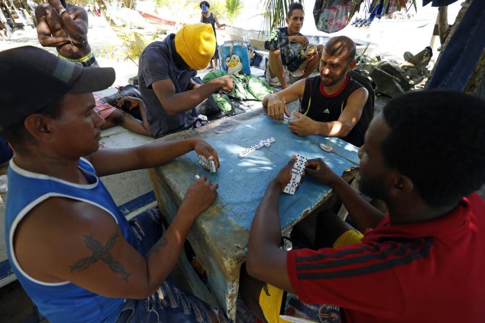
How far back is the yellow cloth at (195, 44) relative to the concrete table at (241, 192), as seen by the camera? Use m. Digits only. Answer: 0.47
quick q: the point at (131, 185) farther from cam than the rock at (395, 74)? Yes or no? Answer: no
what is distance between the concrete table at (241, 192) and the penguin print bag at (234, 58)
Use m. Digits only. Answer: 2.30
